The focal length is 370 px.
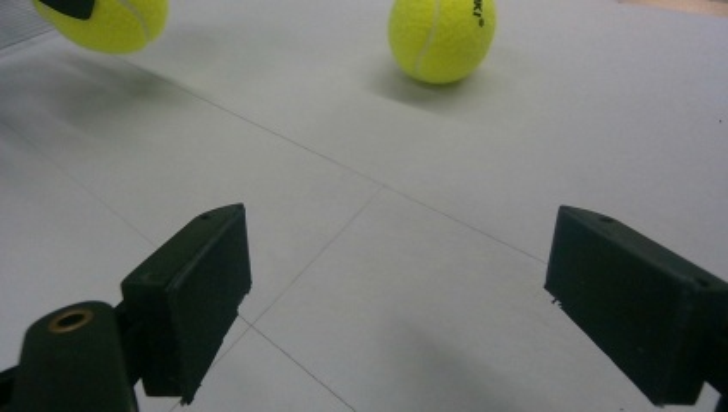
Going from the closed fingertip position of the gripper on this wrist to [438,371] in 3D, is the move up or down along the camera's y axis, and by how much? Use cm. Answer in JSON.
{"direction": "down", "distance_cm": 5.3}

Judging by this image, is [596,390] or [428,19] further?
[428,19]

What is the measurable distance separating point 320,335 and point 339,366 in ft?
0.046

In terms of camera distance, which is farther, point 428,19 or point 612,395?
point 428,19

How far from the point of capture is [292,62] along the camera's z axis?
285 mm

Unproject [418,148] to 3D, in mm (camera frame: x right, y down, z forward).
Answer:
(31, -33, 213)

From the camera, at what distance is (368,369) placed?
134 mm

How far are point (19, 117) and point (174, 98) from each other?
0.101 meters

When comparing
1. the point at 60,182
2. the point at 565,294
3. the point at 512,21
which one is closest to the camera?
the point at 565,294

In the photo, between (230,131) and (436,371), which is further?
(230,131)

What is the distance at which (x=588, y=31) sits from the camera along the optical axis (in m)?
0.302

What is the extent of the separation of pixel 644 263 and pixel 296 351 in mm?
114

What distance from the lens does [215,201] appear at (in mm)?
192

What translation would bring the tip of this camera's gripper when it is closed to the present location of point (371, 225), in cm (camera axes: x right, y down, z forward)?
(-0.5, 0.3, 6.5)

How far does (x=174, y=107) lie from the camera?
251mm

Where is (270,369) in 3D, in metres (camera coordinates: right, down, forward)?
(-0.034, 0.060, 0.135)

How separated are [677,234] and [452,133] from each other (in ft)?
0.387

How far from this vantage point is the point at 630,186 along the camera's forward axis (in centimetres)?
18.7

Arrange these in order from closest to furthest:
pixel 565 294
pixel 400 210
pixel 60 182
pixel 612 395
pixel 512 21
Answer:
pixel 565 294
pixel 612 395
pixel 400 210
pixel 60 182
pixel 512 21

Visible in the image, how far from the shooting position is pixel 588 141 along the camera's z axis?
0.212 metres

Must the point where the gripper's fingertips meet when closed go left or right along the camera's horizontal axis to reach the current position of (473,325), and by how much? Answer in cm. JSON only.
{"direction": "right", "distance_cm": 3.3}

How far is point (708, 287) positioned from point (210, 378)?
14.2 cm

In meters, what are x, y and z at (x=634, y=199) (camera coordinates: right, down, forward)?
(0.133, -0.003, 0.181)

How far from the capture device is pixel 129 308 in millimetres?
62

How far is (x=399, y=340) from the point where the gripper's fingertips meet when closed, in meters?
0.053

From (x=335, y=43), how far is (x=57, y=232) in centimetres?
22.9

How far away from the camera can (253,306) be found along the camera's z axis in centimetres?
15.2
